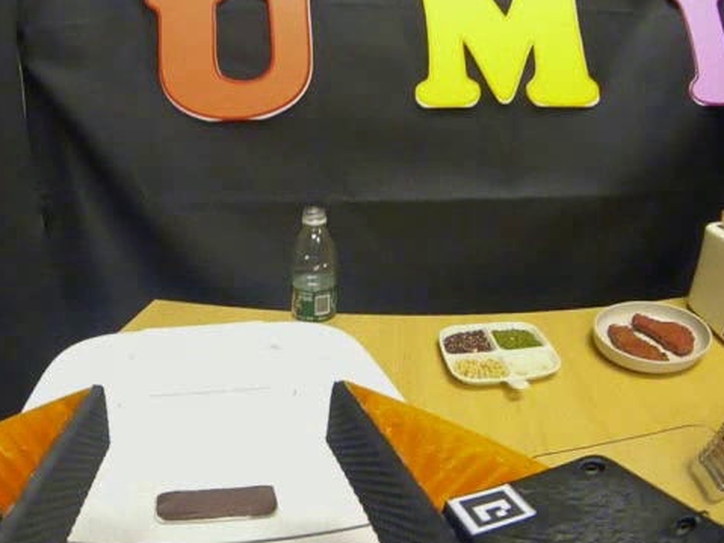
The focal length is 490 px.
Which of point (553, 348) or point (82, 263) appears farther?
point (82, 263)

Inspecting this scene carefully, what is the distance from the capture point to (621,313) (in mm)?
709

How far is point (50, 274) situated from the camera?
2.732 feet

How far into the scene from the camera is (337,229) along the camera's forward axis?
821 millimetres

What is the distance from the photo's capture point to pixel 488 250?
0.84m

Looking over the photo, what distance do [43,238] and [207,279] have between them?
35.3 centimetres

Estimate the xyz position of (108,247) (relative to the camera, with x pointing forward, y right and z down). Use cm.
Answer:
(83.5, -48.4, -4.1)

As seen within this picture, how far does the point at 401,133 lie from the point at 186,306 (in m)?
0.49

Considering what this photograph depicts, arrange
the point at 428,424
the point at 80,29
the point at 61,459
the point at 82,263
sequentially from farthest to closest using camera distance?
the point at 82,263 > the point at 80,29 > the point at 428,424 > the point at 61,459

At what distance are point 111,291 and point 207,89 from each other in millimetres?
494

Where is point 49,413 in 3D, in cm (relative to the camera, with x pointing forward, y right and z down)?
(11.6, -8.7, 5.3)

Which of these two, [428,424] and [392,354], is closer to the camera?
[428,424]

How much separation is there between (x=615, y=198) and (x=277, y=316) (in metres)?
0.65

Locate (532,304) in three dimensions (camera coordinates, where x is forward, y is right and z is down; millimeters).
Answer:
(887, 329, 81)

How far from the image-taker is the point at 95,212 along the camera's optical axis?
2.654 ft

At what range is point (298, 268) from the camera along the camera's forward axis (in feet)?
2.11

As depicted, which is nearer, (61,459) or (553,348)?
(61,459)

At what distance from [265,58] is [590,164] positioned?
0.62 m

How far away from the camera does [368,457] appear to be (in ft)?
0.41

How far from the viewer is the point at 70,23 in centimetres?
64.9

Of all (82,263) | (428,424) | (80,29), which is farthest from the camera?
(82,263)

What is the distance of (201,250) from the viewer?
82.6 centimetres

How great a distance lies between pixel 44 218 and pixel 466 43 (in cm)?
87.7
